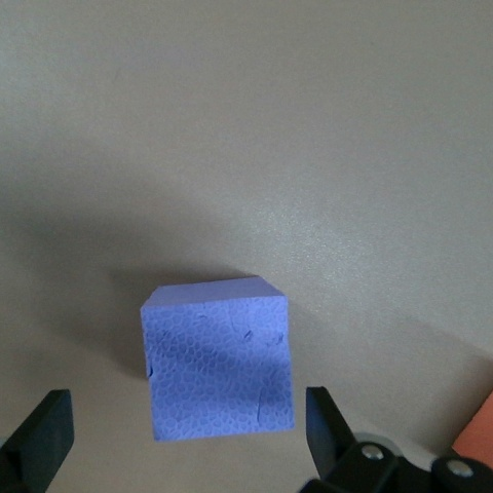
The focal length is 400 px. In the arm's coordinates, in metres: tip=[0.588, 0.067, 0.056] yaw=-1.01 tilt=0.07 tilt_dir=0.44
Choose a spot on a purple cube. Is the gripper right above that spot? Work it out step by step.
Purple cube: at (218, 356)
Where the gripper would land: (190, 389)
Gap right in the image ≈ 0.011 m
Gap up in the image ≈ 0.014 m
Image right, in the arm's axes = (cos(yaw), sin(yaw)) = (cos(-1.01), sin(-1.01)) = (0.532, -0.847)
Image up, in the arm's axes = (-sin(yaw), cos(yaw)) = (0.847, 0.532)
Move = gap right × image right + gap up × image up = 0.011 × (0.532, -0.847) + 0.014 × (0.847, 0.532) = (0.018, -0.002) m
New position = tip + move = (0.588, 0.067) + (0.018, -0.002) = (0.606, 0.065) m
Distance to move = √(0.018² + (-0.002)²) = 0.018 m
Lined up (within 0.02 m)? 0.018 < 0.02, so yes
